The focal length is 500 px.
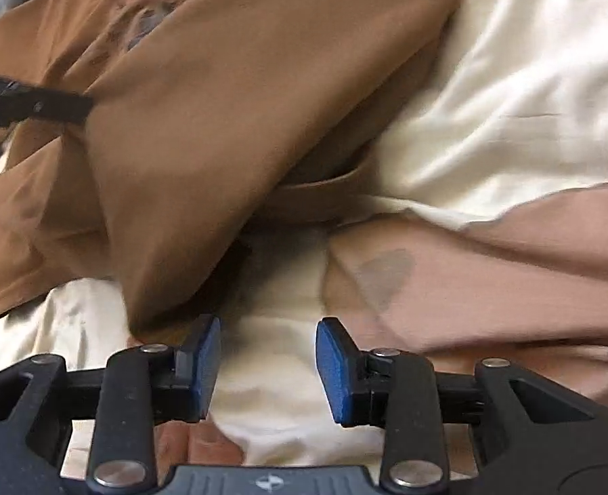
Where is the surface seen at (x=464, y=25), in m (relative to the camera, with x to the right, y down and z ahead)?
(0.076, -0.101, 0.210)

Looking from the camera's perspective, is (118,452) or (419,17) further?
(419,17)

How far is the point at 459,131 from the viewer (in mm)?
192

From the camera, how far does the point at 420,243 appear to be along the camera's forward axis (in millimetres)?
193

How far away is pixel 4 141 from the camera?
1.675ft

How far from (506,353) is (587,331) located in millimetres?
28

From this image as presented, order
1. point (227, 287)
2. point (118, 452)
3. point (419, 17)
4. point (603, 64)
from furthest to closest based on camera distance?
point (227, 287)
point (419, 17)
point (603, 64)
point (118, 452)

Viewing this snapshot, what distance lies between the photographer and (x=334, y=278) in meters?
0.210

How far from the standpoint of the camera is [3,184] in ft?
1.221

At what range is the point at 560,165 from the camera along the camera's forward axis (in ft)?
0.558

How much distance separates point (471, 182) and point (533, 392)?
4.77 inches

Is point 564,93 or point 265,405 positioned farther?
point 265,405

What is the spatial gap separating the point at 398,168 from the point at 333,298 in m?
0.060

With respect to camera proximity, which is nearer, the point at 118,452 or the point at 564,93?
the point at 118,452

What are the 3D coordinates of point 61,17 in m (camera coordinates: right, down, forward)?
(-0.278, -0.260, 0.487)

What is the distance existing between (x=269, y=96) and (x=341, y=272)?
0.081m

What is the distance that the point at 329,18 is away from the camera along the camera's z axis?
214mm

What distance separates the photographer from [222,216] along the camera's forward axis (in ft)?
0.669

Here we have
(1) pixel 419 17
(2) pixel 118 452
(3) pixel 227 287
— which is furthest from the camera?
(3) pixel 227 287

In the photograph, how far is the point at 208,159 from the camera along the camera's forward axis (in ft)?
0.692

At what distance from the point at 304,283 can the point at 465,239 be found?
7.2cm

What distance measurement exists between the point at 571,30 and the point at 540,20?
0.016 m

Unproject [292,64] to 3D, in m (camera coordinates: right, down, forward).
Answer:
(-0.005, -0.080, 0.211)
